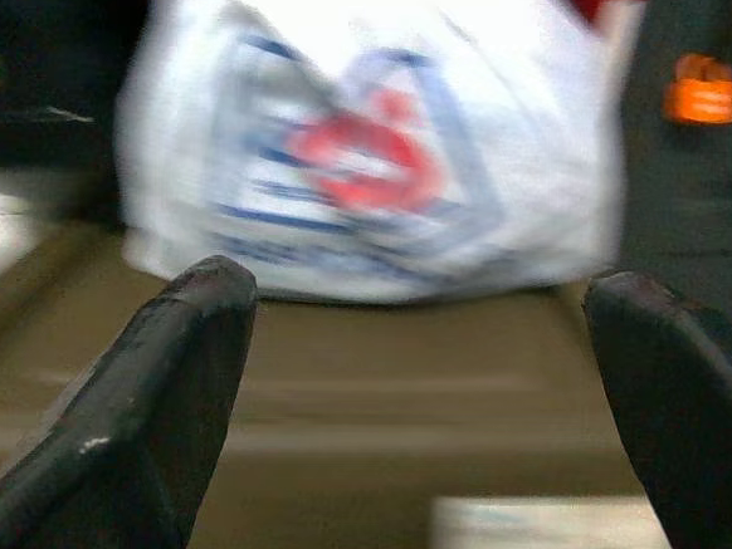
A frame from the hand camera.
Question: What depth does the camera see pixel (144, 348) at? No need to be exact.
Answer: Depth: 6 cm.

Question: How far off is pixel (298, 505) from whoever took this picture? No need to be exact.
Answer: About 22 cm from the camera.

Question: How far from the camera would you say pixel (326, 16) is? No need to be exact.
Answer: About 26 cm from the camera.

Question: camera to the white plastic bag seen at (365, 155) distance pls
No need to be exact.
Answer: 27 cm.

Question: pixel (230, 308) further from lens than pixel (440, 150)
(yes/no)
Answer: no

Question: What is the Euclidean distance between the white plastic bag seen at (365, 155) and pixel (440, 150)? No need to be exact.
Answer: ~4 cm

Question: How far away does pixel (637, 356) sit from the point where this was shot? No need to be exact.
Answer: Its depth is about 8 cm.

